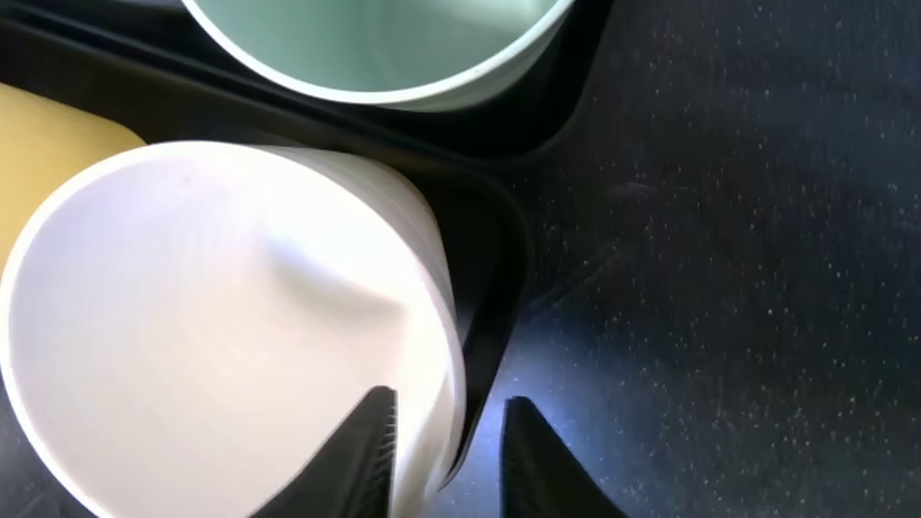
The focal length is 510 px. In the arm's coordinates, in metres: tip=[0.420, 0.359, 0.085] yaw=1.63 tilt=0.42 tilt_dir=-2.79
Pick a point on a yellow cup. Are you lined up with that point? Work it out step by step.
Yellow cup: at (28, 141)
Going straight down, the gripper lands at: (475, 319)
Gap right in the picture: about -0.101 m
Gap up in the picture: about 0.050 m
Picture right, in the arm's axes = (cos(yaw), sin(yaw)) = (cos(1.63), sin(1.63)) = (-0.059, 0.998)
Picture up, in the arm's axes = (-sin(yaw), cos(yaw)) = (-0.998, -0.059)
Move = gap right * picture right + gap up * picture up = -0.101 * (-0.059, 0.998) + 0.050 * (-0.998, -0.059) = (-0.044, -0.104) m
Goal = tip + move = (0.420, 0.359) + (-0.044, -0.104) = (0.376, 0.255) m
Distance to move = sqrt((-0.044)^2 + (-0.104)^2) = 0.113 m
Lined up (within 0.02 m)? 0.113 >= 0.02, so no
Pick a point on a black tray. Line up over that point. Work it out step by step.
Black tray: at (497, 130)
Going straight down, the gripper lands at: (475, 319)
Gap right in the picture: about 0.005 m
Gap up in the picture: about 0.060 m
Picture right, in the arm's axes = (cos(yaw), sin(yaw)) = (cos(1.63), sin(1.63)) = (-0.059, 0.998)
Picture up, in the arm's axes = (-sin(yaw), cos(yaw)) = (-0.998, -0.059)
Move = gap right * picture right + gap up * picture up = 0.005 * (-0.059, 0.998) + 0.060 * (-0.998, -0.059) = (-0.060, 0.001) m
Goal = tip + move = (0.420, 0.359) + (-0.060, 0.001) = (0.360, 0.360) m
Distance to move = sqrt((-0.060)^2 + 0.001^2) = 0.060 m
Lined up before moving (within 0.02 m)? 0.060 >= 0.02, so no
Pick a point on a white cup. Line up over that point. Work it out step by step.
White cup: at (225, 292)
Going straight down, the gripper lands at: (475, 319)
Gap right in the picture: about -0.062 m
Gap up in the picture: about 0.013 m
Picture right, in the arm's axes = (cos(yaw), sin(yaw)) = (cos(1.63), sin(1.63)) = (-0.059, 0.998)
Picture up, in the arm's axes = (-sin(yaw), cos(yaw)) = (-0.998, -0.059)
Move = gap right * picture right + gap up * picture up = -0.062 * (-0.059, 0.998) + 0.013 * (-0.998, -0.059) = (-0.009, -0.063) m
Goal = tip + move = (0.420, 0.359) + (-0.009, -0.063) = (0.411, 0.296) m
Distance to move = sqrt((-0.009)^2 + (-0.063)^2) = 0.064 m
Lined up before moving (within 0.02 m)? 0.064 >= 0.02, so no
